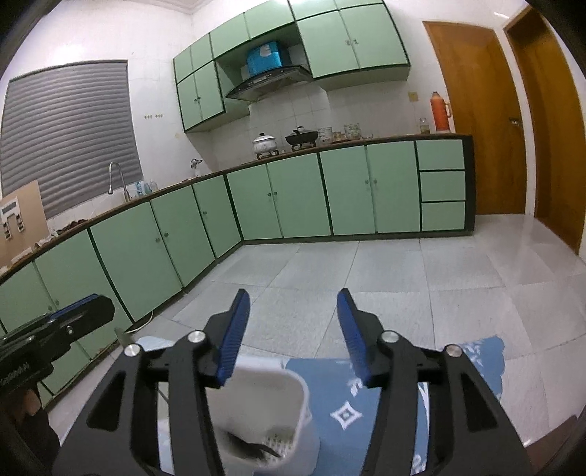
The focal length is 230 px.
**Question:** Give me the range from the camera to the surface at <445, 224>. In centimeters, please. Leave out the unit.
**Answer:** 142.8

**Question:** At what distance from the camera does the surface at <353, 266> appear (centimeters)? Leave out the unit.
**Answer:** 144.5

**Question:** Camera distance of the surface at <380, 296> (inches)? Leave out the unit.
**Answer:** 43.4

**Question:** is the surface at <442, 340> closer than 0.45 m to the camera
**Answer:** no

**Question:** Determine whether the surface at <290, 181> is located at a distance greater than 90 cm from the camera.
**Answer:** yes

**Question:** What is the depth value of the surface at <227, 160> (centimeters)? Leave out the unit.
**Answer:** 256.6

